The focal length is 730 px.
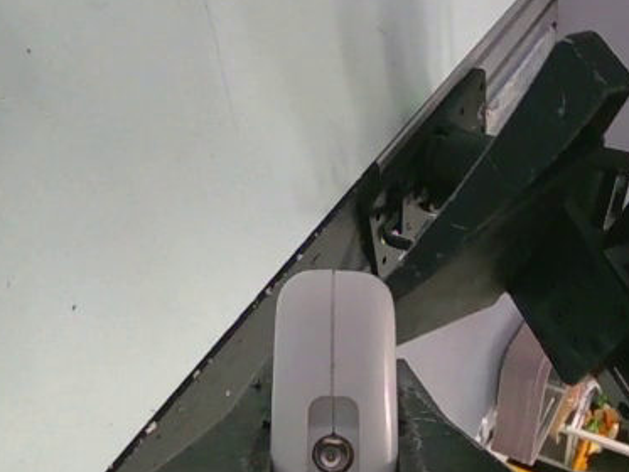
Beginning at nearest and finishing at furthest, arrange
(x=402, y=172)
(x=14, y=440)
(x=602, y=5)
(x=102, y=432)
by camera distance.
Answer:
(x=14, y=440) → (x=102, y=432) → (x=402, y=172) → (x=602, y=5)

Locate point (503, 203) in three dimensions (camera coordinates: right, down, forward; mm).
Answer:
(50, -9, 191)

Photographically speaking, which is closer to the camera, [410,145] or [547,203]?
[547,203]

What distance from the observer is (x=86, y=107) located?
28.4 centimetres

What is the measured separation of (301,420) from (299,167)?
0.335m

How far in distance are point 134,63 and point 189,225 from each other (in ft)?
0.271

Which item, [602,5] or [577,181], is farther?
[602,5]

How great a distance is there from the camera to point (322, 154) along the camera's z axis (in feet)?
1.441

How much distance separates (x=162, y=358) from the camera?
355mm

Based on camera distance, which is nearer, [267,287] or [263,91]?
[263,91]

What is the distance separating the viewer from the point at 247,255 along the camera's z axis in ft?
1.301

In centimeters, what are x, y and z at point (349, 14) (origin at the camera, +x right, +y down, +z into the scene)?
(2.1, -12.8, 42.7)

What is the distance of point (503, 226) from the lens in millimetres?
199

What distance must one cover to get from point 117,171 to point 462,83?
354 mm

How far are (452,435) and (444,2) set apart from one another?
484mm

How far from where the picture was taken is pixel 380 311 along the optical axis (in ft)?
0.326

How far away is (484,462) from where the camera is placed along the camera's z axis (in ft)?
0.280

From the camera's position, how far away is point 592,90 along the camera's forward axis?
0.558 ft

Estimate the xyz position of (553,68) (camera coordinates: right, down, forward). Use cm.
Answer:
(5.9, -4.1, 17.9)

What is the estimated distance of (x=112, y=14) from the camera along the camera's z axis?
28.5cm

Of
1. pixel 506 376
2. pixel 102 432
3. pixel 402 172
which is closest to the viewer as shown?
pixel 102 432

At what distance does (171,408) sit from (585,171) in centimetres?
25.0

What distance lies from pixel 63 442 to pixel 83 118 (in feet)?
0.450
